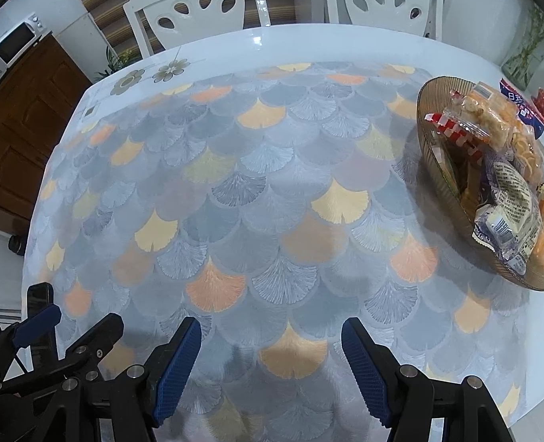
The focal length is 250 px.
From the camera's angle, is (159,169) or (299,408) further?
(159,169)

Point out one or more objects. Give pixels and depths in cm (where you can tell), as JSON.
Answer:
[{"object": "blue packet", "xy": [524, 108]}, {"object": "brown ribbed glass bowl", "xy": [431, 163]}, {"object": "brown cabinet", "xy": [7, 135]}, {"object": "microwave", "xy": [7, 51]}, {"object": "fan-patterned cloth", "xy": [249, 223], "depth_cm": 23.2}]

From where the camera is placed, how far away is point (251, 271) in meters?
0.215

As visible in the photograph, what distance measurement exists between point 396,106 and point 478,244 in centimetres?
21.2

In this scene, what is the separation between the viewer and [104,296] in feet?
0.720

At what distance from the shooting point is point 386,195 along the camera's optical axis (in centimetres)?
22.8

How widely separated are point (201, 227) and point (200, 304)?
74 mm

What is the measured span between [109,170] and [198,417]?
323 mm

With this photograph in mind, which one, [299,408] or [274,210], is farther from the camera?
[274,210]

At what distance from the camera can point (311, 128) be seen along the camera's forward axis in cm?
26.7

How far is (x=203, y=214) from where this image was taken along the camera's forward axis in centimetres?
24.0

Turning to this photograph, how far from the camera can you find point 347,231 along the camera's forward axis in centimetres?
21.9

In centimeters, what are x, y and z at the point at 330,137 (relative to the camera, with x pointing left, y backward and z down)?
(-6.5, -26.0, -9.6)

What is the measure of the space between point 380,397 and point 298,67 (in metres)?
0.402

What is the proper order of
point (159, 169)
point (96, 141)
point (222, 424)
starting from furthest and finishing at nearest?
point (96, 141)
point (159, 169)
point (222, 424)

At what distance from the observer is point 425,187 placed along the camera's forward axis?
22.8 cm

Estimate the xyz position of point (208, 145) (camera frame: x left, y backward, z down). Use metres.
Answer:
(0.072, -0.272, -0.089)

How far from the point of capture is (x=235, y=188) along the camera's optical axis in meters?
0.248
